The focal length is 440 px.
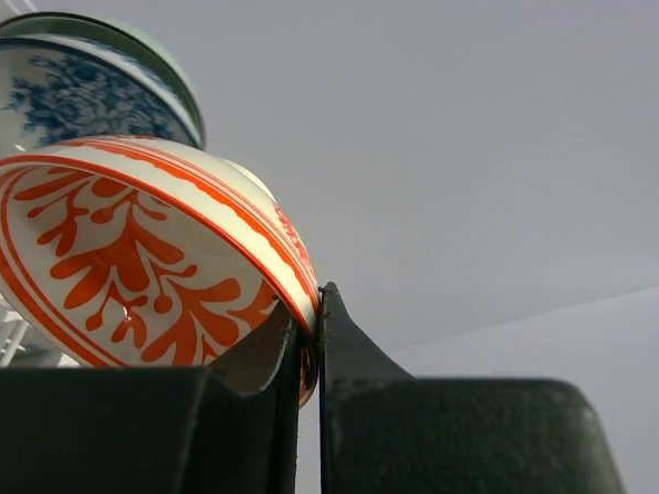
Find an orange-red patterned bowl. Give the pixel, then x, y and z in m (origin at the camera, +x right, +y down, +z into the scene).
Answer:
(138,262), at (-0.075, 0.006, 0.170)

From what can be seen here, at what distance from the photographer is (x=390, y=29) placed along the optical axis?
1.293 feet

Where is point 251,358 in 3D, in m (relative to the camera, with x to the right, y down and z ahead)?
(-0.015, 0.022, 0.084)

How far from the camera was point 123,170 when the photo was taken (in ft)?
0.341

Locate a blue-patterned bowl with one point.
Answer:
[71,101]

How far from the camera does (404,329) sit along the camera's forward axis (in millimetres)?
864

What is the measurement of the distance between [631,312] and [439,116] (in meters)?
0.578

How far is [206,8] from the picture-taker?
0.367m

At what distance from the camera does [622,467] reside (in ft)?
2.125

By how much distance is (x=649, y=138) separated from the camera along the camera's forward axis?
51.7 centimetres

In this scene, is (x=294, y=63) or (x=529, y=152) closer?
(x=294, y=63)

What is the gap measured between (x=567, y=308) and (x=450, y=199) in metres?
0.416

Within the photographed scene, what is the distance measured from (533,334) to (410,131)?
1.736ft

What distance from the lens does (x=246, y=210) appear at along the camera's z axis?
0.374ft

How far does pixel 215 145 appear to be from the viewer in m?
0.481

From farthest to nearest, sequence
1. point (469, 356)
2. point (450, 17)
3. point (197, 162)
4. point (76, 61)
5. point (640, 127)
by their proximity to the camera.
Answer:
point (469, 356), point (640, 127), point (450, 17), point (76, 61), point (197, 162)

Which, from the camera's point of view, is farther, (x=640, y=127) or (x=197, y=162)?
(x=640, y=127)

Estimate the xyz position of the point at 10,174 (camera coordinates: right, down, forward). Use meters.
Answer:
(-0.091, -0.021, 0.124)

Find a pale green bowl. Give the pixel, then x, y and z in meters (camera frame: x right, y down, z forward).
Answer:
(138,40), at (-0.086, -0.093, 0.194)

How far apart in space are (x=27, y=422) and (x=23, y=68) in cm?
19.8
